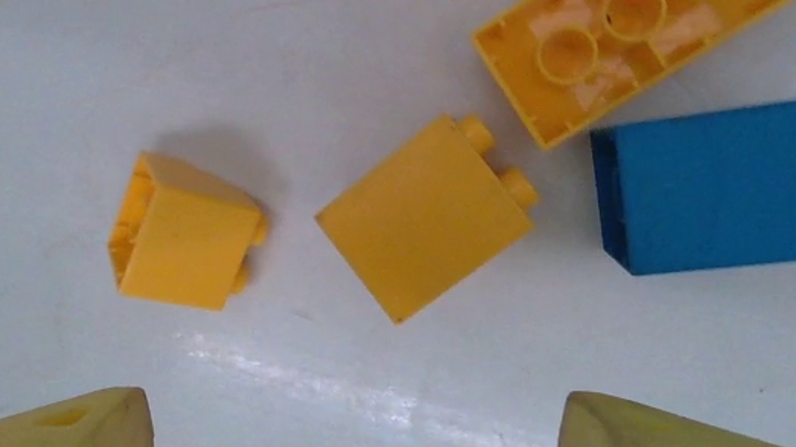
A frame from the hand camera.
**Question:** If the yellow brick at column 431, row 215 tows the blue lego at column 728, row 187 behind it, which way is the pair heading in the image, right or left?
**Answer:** left

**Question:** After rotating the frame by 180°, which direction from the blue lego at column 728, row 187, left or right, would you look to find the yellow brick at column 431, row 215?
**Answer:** right

